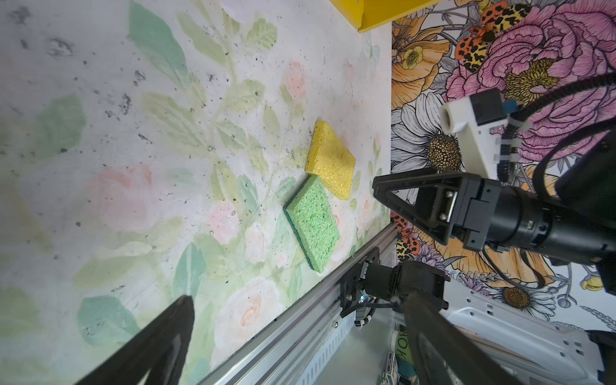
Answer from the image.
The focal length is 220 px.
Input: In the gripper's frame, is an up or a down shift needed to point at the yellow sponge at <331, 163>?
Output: down
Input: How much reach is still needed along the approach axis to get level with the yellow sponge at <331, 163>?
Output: 24.9 centimeters
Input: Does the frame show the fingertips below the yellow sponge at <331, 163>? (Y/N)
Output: Y
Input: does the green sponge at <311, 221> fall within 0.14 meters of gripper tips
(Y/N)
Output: N
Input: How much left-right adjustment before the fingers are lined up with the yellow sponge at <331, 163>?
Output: 5.1 centimeters right
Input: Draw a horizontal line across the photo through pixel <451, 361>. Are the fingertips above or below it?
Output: above
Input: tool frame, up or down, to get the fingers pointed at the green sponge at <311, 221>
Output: down
